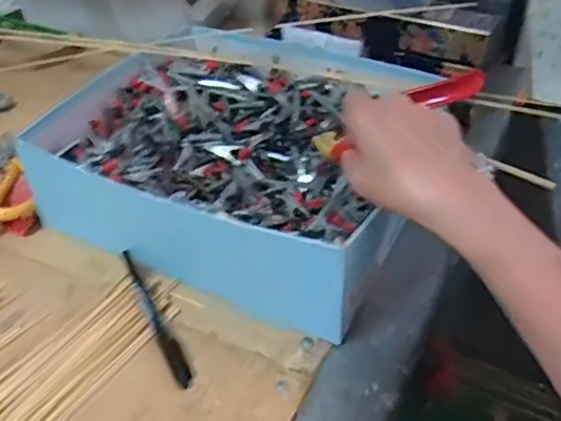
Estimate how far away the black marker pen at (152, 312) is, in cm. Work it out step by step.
Edges: (122, 251), (189, 386)
Actual size parallel to the image plane: about 11.8 cm
Apparent size = sqrt((189 - 122)^2 + (386 - 251)^2) = 151 px
Focal length: about 590 px
Depth = focal length * actual size / apparent size = 590 * 11.8 / 151 = 46.1 cm
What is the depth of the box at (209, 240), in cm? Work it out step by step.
Edges: (20, 134), (404, 222)
Actual size parallel to the image plane: about 37.8 cm
Apparent size = sqrt((404 - 20)^2 + (222 - 134)^2) = 394 px
Depth = focal length * actual size / apparent size = 590 * 37.8 / 394 = 56.6 cm
